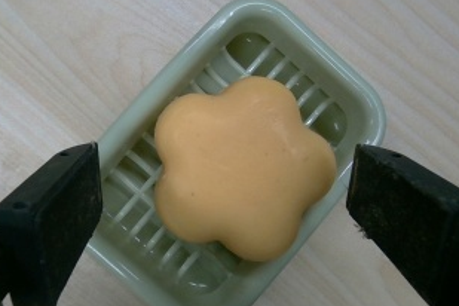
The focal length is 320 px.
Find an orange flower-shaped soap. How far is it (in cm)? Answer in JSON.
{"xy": [241, 165], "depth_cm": 10.5}
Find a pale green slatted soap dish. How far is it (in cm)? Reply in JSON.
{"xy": [320, 92], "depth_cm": 14.2}
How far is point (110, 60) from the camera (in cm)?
15.5
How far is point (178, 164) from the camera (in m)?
0.105
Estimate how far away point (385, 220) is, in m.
0.080
